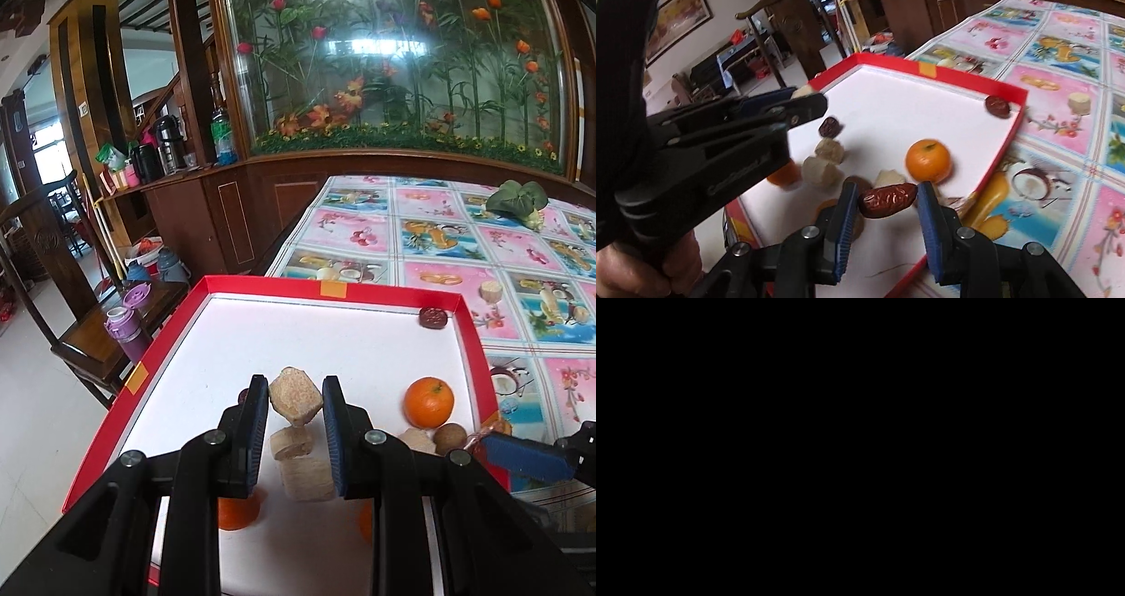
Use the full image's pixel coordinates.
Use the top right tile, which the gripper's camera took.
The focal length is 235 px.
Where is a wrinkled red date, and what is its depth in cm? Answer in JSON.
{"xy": [887, 201], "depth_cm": 11.4}
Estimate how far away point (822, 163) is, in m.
0.189
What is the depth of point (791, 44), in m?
1.015
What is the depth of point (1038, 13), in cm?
40.8
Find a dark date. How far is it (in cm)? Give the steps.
Position in the image: (829, 126)
Edges: (821, 137), (838, 120)
Apparent span = √((838 - 821)² + (137 - 120)²) = 24 px
Real span ≈ 2.5 cm
Depth = focal length · real span / apparent span = 235 · 2.5 / 24 = 24.5 cm
